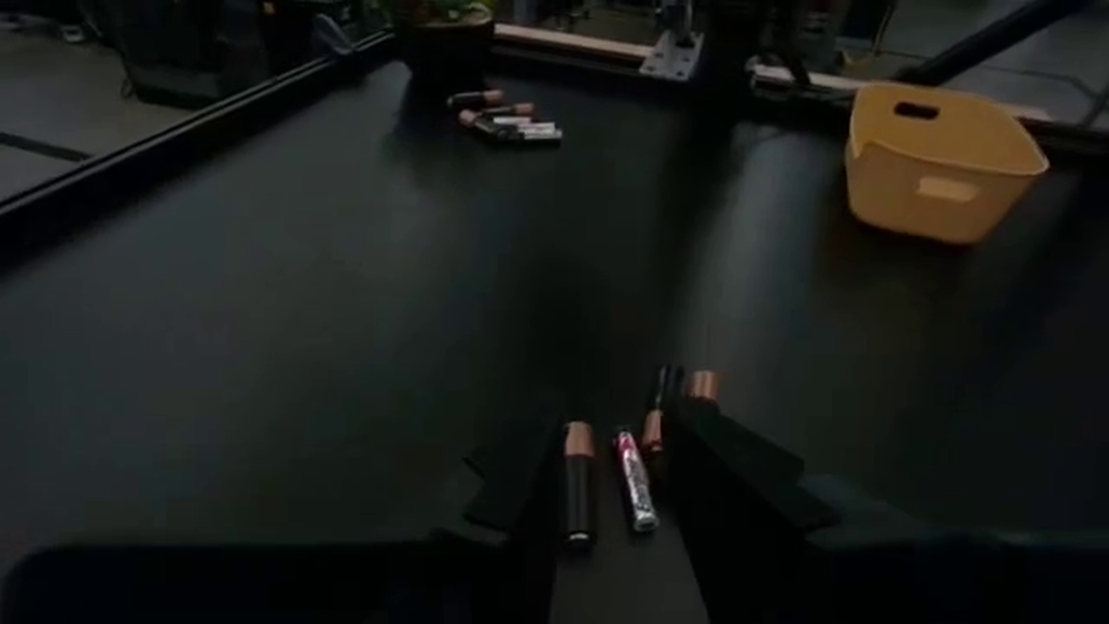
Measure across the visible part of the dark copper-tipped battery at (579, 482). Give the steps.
Actual span ≈ 5.1 cm
Edges: (579, 422), (579, 550)
Span in the image = 550 − 422 = 128 px
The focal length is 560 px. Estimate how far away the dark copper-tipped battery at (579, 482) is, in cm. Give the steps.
Distance = focal length × actual span ÷ span in the image = 560 × 5.1 ÷ 128 = 22.3 cm
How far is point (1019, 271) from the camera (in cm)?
36.5
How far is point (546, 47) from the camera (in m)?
0.632
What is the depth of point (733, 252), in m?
0.361
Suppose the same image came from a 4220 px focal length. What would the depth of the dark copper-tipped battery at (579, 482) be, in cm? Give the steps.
Distance = focal length × actual span ÷ span in the image = 4220 × 5.1 ÷ 128 = 168.1 cm
